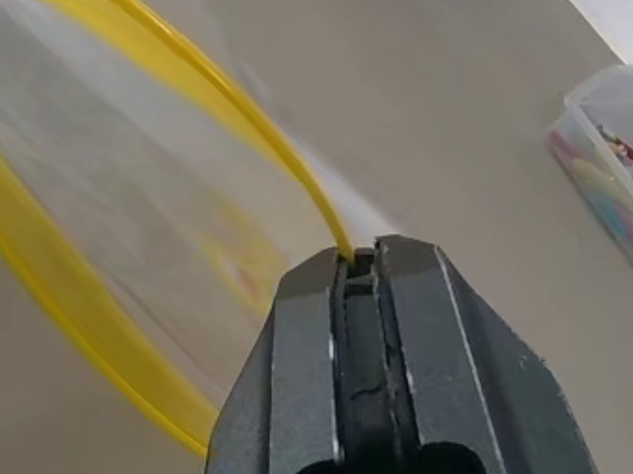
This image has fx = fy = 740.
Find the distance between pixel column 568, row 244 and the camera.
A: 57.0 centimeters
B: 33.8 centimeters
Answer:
B: 33.8 centimeters
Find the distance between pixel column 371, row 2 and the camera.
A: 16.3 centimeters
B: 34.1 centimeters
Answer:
B: 34.1 centimeters
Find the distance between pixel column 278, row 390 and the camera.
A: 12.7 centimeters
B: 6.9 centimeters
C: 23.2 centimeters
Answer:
B: 6.9 centimeters
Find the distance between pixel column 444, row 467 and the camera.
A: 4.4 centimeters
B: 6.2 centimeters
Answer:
B: 6.2 centimeters
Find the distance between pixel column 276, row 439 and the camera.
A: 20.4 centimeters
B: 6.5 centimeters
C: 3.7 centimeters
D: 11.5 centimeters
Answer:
B: 6.5 centimeters
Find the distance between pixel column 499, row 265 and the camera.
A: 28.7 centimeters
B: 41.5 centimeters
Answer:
A: 28.7 centimeters
